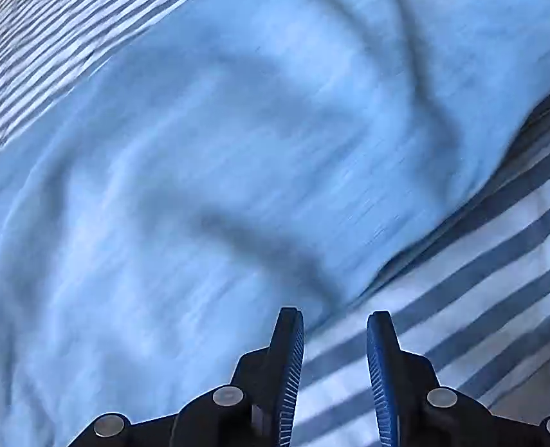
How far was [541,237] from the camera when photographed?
0.166m

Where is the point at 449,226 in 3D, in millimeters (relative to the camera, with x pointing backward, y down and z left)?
(-180, 2, -85)

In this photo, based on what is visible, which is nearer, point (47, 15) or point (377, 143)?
point (377, 143)

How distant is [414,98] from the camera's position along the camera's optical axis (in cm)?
19.5

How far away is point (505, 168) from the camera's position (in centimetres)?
18.3

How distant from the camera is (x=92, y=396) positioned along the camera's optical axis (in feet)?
0.705

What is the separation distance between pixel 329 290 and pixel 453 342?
0.214 feet

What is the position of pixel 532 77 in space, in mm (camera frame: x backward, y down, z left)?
(-176, -82, -141)

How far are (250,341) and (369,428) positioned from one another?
73 mm

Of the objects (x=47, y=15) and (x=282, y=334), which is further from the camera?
(x=47, y=15)

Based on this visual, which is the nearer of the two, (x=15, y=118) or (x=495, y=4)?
(x=495, y=4)

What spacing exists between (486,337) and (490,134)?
103 mm

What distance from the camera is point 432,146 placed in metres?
0.186

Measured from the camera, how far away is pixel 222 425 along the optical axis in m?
0.074

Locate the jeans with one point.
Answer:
(237, 137)

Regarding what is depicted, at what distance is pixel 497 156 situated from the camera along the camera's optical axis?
0.567 ft

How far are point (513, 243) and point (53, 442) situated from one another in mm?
312

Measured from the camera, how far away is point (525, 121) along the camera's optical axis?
0.173 m
